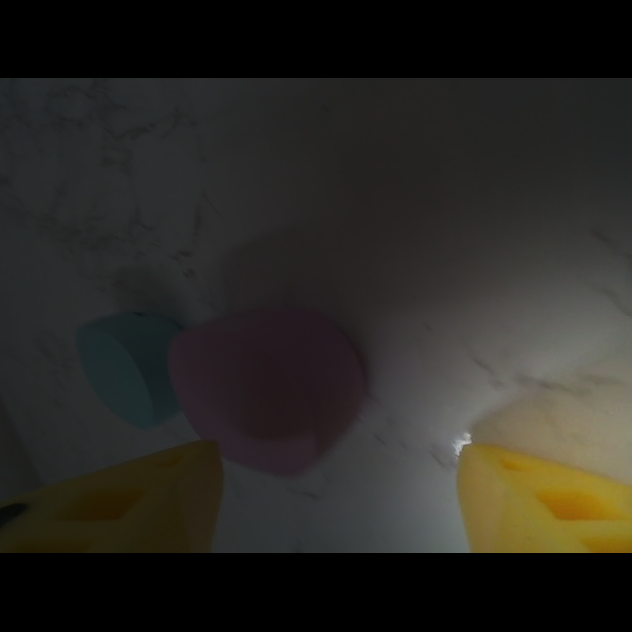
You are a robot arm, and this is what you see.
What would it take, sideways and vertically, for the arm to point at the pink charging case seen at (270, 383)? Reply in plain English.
Adjust 16 mm left and 18 mm up.
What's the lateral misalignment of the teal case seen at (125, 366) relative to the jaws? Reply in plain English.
Maybe 76 mm left.
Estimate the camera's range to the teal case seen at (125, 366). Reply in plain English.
It's about 143 mm away.
